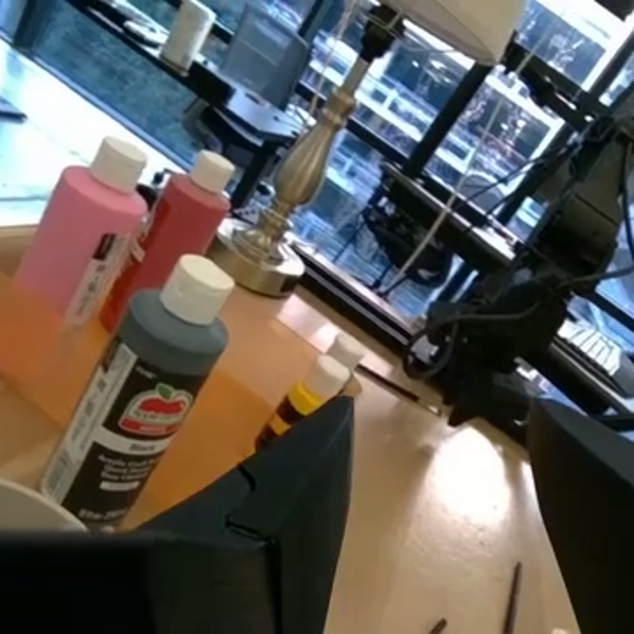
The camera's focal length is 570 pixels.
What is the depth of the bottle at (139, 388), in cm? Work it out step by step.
True span ~ 4.6 cm
Opposite edges: (98, 366), (187, 413)
Span in the image = sqrt((187 - 98)**2 + (413 - 366)**2) = 101 px
Depth = focal length * true span / span in the image = 570 * 4.6 / 101 = 26.0 cm
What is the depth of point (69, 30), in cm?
351.1
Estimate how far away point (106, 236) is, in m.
0.333
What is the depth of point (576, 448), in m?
0.084
